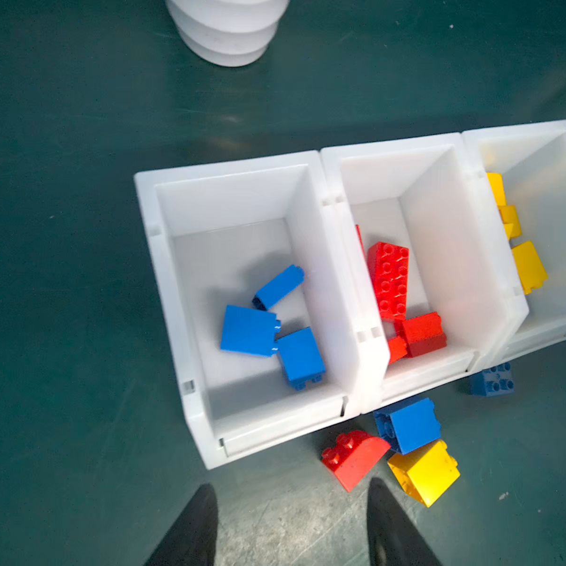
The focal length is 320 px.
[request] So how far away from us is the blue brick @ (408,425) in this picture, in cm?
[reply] About 25.5 cm
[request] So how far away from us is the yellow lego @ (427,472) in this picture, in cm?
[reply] About 25.4 cm
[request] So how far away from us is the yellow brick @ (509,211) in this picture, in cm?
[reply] About 33.0 cm
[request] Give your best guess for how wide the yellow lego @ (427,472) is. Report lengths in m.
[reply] About 0.048 m
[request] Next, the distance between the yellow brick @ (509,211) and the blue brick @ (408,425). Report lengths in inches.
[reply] About 9.3 in
